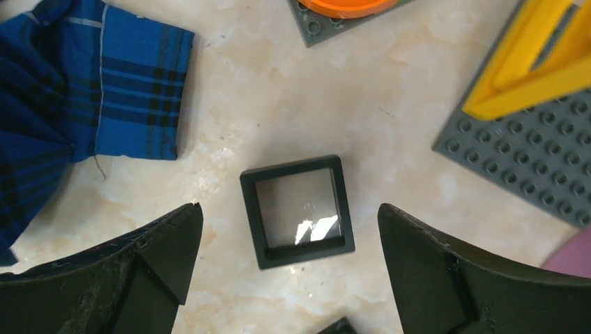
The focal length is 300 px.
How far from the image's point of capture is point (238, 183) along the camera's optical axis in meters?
0.225

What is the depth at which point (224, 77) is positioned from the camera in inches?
8.44

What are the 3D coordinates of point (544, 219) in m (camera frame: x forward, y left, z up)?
(0.229, -0.191, -0.039)

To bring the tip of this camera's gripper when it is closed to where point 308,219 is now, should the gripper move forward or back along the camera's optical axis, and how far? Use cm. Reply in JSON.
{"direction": "forward", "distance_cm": 7.9}

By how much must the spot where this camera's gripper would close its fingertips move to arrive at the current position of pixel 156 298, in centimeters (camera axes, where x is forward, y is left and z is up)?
(-4.8, 4.3, -2.3)

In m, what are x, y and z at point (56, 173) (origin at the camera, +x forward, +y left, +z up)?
(0.198, 0.159, -0.003)

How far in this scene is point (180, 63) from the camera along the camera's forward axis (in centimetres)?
20.3

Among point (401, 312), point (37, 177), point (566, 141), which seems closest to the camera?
point (401, 312)

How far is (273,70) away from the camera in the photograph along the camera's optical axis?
214 millimetres

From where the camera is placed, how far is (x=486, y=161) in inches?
8.47

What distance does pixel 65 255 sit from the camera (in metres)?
0.232

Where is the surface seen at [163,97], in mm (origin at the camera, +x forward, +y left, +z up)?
(201, 89, 48)

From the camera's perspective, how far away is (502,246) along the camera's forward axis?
0.232 m

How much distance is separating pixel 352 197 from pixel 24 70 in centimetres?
23.6

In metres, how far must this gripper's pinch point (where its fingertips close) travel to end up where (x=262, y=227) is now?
0.072

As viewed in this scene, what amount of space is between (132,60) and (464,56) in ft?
0.748

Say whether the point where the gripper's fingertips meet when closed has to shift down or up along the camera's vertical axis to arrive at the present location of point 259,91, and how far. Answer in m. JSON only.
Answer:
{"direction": "up", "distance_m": 0.076}

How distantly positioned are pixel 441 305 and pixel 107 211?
9.16 inches

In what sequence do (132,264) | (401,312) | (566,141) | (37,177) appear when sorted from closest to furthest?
(132,264)
(401,312)
(37,177)
(566,141)

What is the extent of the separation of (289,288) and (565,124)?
0.759 feet

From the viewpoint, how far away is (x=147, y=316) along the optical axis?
9.5 cm

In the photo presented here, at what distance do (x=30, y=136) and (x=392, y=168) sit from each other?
245 mm

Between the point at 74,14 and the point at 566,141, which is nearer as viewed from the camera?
the point at 74,14

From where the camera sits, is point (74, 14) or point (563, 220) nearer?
point (74, 14)

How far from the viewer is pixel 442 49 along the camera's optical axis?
0.212 metres

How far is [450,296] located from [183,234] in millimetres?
99
